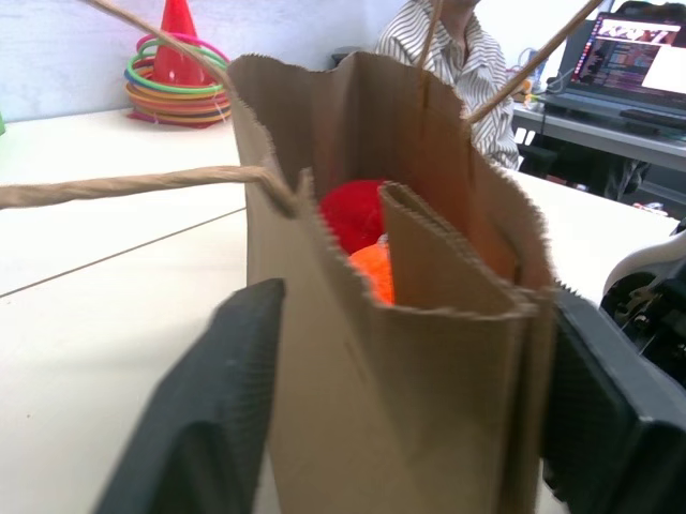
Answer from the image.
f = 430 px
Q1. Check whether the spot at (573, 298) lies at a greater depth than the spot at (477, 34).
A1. no

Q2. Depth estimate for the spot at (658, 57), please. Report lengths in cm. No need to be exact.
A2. about 101 centimeters

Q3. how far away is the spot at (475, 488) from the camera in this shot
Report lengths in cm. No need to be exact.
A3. about 7 centimeters

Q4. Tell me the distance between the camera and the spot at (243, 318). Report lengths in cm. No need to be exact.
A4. about 8 centimeters

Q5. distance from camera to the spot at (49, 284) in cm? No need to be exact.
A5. about 31 centimeters

